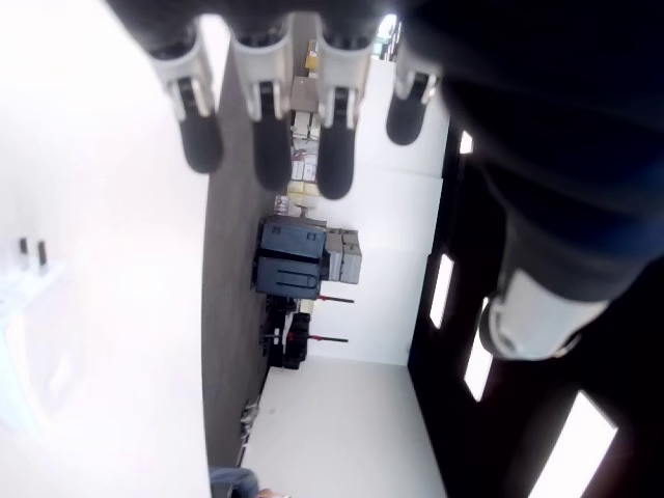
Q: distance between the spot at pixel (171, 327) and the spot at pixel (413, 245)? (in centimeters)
542.1

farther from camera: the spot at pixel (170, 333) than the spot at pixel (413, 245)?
no

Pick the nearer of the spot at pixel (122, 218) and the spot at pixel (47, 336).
spot at pixel (47, 336)

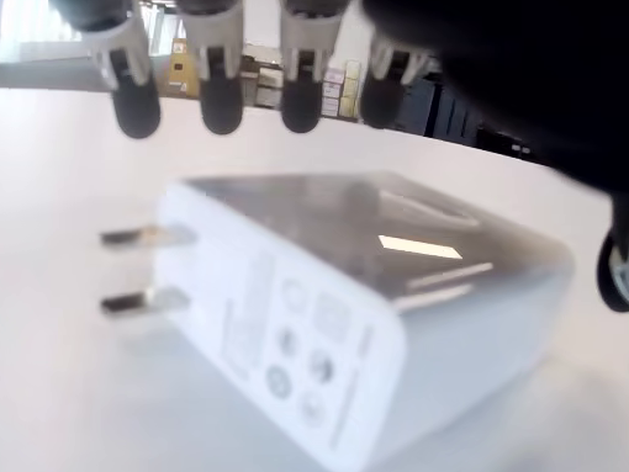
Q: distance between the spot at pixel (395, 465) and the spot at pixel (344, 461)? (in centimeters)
1.1

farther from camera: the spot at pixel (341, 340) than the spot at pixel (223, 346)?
no

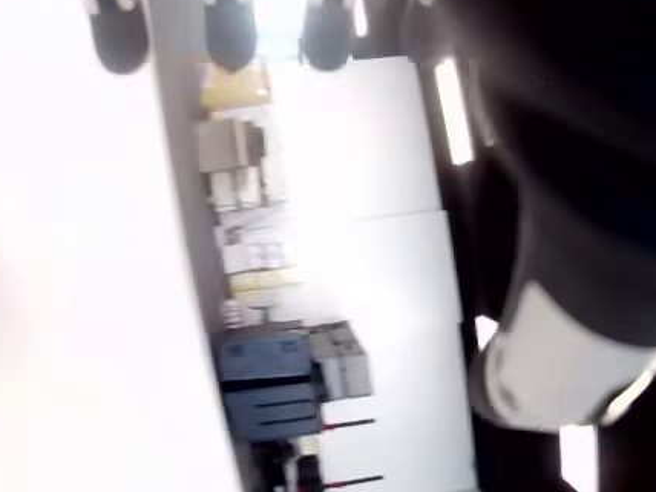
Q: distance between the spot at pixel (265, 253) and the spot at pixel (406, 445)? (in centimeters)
214.7

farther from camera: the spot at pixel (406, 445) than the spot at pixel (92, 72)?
yes

